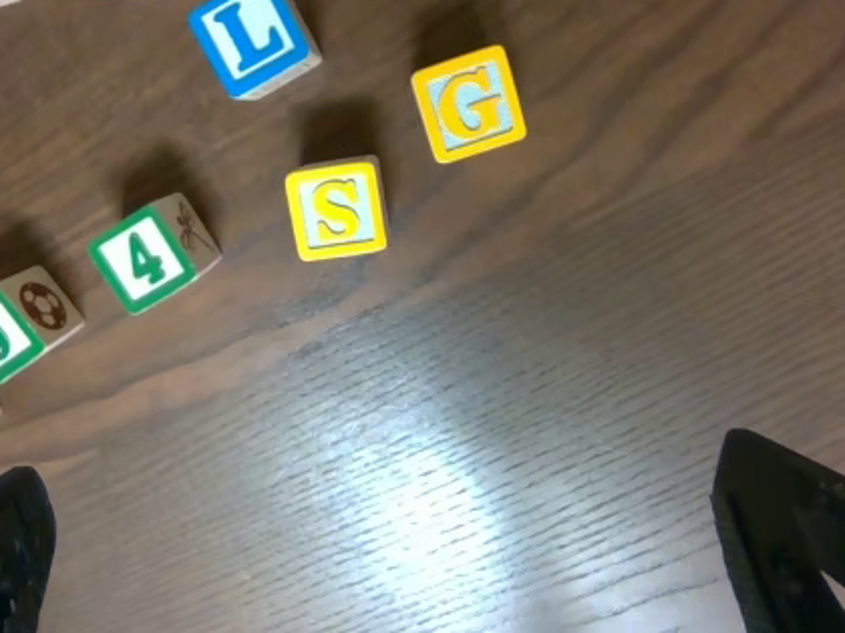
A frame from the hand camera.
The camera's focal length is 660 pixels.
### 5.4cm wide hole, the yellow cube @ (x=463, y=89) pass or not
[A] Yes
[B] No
A

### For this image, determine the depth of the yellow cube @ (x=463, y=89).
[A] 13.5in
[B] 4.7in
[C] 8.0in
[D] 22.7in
C

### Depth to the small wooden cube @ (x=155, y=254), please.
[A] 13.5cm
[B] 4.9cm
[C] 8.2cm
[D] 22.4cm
D

